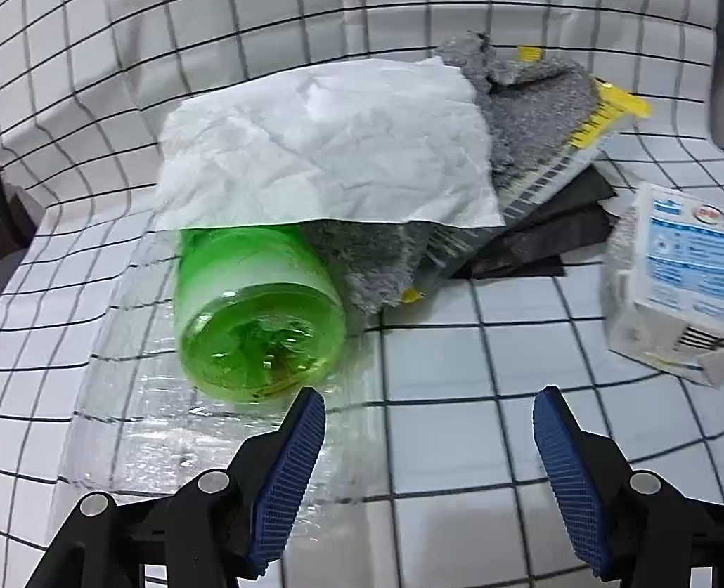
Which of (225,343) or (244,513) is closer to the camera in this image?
(244,513)

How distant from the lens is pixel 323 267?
171 mm

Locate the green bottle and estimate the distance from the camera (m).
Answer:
(260,317), 0.149 m

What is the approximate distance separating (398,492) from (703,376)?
15.4cm

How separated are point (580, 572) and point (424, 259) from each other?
0.149 metres

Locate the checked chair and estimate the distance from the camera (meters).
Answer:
[458,513], 0.146 meters

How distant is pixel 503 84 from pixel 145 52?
0.258 meters

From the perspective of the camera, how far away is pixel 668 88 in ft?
0.958

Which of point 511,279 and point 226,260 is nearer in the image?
point 226,260

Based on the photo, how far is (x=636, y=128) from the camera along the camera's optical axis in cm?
31.5

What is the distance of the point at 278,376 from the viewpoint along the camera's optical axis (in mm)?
175

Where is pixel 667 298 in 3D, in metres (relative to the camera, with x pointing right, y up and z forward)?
(0.135, -0.003, 0.158)

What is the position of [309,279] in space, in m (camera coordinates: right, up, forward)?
(-0.018, 0.005, 0.152)

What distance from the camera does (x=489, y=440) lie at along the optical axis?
0.164 metres

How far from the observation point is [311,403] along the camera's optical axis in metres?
0.111

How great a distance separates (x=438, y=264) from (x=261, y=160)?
0.300 ft

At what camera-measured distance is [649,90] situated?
0.298 meters

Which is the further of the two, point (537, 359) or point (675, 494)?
point (537, 359)

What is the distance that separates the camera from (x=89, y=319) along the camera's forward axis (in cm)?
26.1
